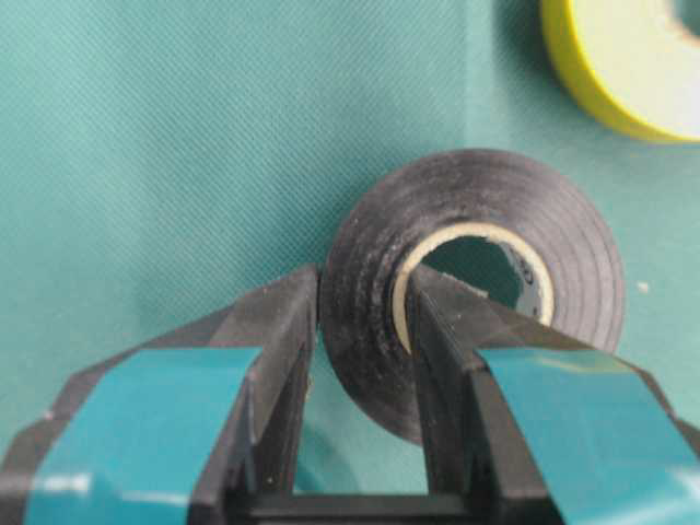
### Depth to the spot at column 63, row 85, please. Measure in centimetres. Just the number.
17.0

### How long would a straight line from the spot at column 411, row 433 to the spot at column 641, row 92 be? Measure in centimetres. Just the number.
9.3

### How far back from the lens is the spot at column 299, row 39? Measure in centimetres. Just the number.
17.2

### Compute the depth of the spot at column 641, row 92 in camera coordinates. Measure in centimetres. Just the number.
15.8

### Give me the direct distance from the spot at column 63, row 85 to the spot at column 144, row 33. Measure in centimetres. Just the number.
2.4

### what depth is the spot at column 350, row 403 at
Measure in centimetres. Just the number.
18.4

